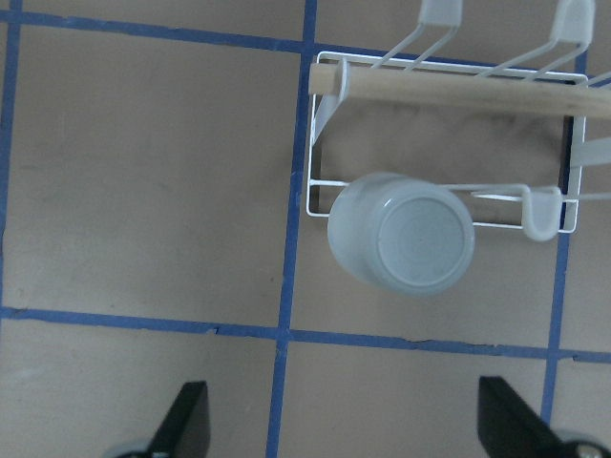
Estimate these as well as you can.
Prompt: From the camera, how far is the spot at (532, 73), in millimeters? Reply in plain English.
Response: About 370 mm from the camera.

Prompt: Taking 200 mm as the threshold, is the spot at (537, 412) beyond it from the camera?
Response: Yep.

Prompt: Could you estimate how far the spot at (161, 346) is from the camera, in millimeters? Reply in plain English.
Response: Its depth is about 369 mm.

